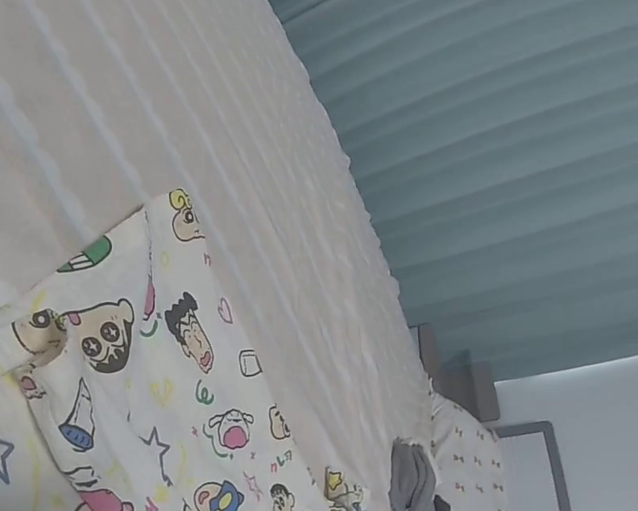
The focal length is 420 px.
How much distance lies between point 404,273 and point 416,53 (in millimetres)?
801

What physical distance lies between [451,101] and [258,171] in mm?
1063

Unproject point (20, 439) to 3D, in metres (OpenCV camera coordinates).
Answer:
(-0.122, 0.075, 0.132)

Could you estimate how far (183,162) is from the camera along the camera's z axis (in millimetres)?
378

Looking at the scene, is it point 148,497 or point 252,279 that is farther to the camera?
point 252,279

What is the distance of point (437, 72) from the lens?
1364mm

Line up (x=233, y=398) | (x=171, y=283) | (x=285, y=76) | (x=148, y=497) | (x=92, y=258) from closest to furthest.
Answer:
1. (x=148, y=497)
2. (x=92, y=258)
3. (x=171, y=283)
4. (x=233, y=398)
5. (x=285, y=76)

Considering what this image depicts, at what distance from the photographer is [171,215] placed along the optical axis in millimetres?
308

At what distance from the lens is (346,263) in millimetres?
829

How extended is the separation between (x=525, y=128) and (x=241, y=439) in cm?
144.7

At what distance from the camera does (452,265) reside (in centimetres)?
168.9

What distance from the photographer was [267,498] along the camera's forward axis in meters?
0.324

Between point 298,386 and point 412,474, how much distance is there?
1.552ft

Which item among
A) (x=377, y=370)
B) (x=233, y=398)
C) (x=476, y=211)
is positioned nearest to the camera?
(x=233, y=398)

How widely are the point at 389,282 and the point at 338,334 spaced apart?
2.165 feet

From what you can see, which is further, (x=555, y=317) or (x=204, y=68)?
(x=555, y=317)

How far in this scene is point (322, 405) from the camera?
518 mm

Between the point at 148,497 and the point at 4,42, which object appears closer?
the point at 148,497

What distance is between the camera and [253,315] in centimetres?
40.8

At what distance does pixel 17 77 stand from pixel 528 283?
1.825m

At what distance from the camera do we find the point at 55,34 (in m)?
0.269

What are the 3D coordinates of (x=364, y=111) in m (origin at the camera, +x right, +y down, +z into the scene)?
(0.164, -0.476, 1.440)

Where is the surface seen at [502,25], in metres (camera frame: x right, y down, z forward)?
(0.599, -0.712, 1.273)
